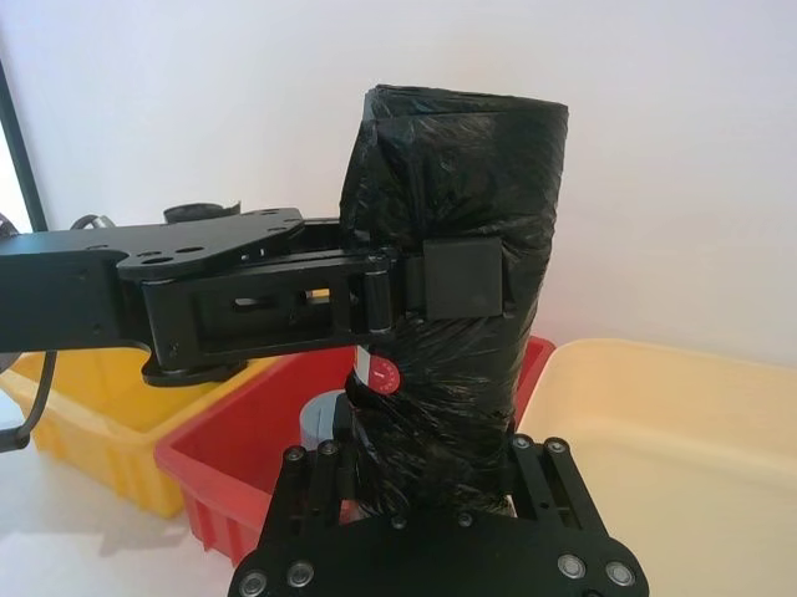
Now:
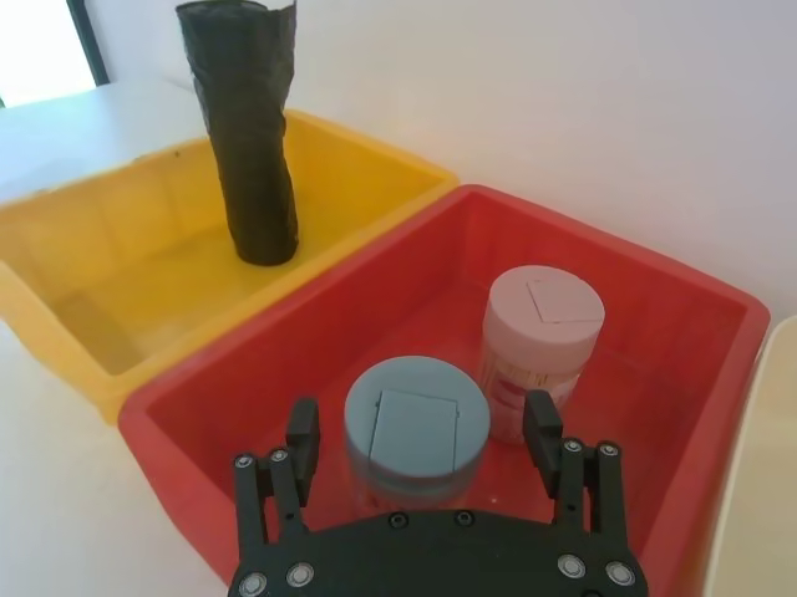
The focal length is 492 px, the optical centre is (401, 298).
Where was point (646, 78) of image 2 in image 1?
hidden
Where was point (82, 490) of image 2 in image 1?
[106, 543]
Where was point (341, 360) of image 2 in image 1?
[292, 428]
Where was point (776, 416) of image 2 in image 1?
[578, 412]
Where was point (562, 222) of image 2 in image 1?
hidden
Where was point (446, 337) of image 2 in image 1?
hidden
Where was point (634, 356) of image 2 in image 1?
hidden
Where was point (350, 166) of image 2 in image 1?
hidden
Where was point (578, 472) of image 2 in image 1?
on the gripper
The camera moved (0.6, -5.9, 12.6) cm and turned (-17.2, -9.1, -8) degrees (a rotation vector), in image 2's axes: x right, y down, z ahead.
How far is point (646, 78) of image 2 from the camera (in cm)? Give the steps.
Same point in image 1: hidden, so can't triangulate
Depth ~ 26.1 cm
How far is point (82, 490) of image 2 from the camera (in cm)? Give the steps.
Same point in image 1: (106, 543)
Lens distortion: small
Without the rotation = (106, 543) rotated by (17.2, 9.1, 8) degrees = (206, 337)
Disparity in y = 337 - 490 = -153 px
Pixels from centre = 337 - 298 = 39 px
Depth = (focal length * move down - pixels from centre * move ahead) / disparity = (492 * (-5.9) - 39 * 12.6) / (-153) = (-2902.8 - 491.4) / (-153) = -3394.2 / (-153) = 22.2 cm
